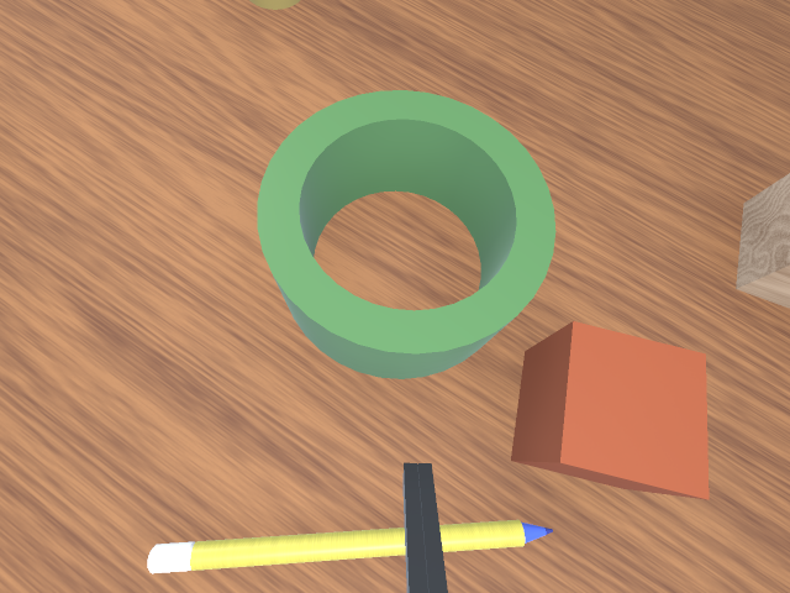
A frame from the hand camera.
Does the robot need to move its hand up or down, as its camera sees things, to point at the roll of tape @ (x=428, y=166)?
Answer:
up
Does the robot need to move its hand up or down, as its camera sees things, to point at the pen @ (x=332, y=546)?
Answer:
down
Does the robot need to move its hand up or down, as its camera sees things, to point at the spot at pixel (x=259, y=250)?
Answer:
up
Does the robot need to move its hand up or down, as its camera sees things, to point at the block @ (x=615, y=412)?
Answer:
up
